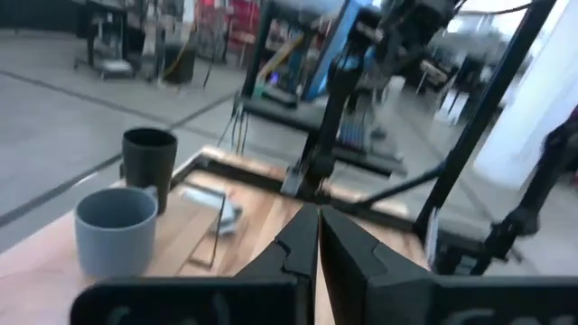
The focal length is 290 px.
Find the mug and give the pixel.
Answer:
(115, 225)

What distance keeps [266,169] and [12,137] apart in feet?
6.597

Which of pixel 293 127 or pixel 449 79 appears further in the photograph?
pixel 293 127

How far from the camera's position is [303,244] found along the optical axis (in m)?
0.073

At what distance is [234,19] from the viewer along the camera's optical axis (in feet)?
15.597

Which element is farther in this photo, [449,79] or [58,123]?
[58,123]

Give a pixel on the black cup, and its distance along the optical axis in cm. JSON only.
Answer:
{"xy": [148, 158], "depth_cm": 40.9}

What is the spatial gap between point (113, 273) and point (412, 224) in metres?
0.886

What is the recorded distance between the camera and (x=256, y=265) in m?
0.063

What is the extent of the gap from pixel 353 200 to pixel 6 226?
158.3 cm

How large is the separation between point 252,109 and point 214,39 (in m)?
4.192

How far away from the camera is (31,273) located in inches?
13.10

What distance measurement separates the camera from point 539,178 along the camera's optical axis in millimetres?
803

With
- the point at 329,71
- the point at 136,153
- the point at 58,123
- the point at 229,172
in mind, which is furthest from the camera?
the point at 58,123

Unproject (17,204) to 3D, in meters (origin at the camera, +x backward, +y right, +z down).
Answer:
(-1.474, -1.396, 0.198)

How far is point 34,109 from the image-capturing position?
91.60 inches

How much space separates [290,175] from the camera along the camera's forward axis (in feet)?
3.350

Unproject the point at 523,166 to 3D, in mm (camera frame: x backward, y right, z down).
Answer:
(-3525, 2821, 11)

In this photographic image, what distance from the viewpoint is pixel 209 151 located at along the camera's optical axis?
1048mm
